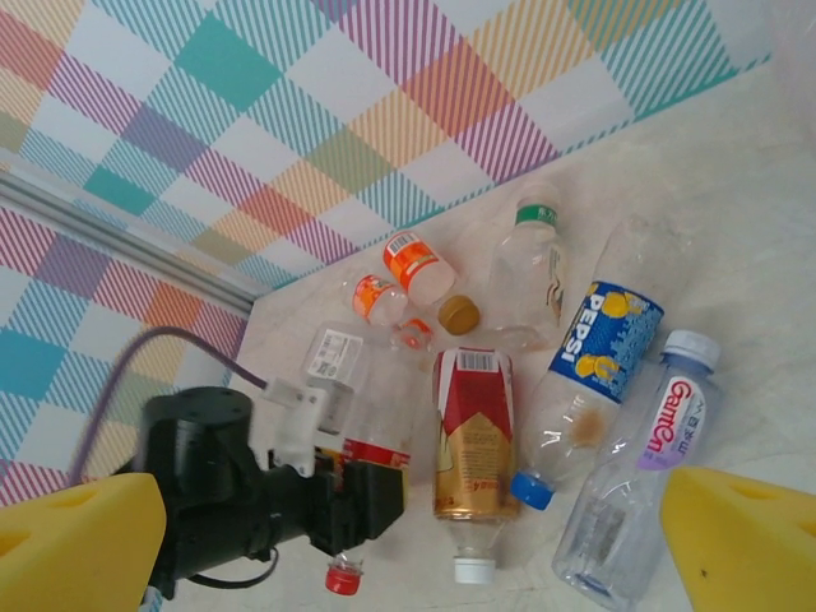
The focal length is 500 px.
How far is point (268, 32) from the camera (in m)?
0.49
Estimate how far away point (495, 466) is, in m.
0.39
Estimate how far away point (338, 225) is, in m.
0.76
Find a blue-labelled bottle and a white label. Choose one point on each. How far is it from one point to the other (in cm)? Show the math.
Blue-labelled bottle: at (641, 268), depth ≈ 37.3 cm
White label: at (468, 360), depth ≈ 42.6 cm
Gap in the image plane ≈ 14.3 cm
Depth gap = 42.6 - 37.3 = 5.3 cm
Straight-line distance = √(gap in the image plane² + depth gap²) = √(14.3² + 5.3²) = 15.3 cm
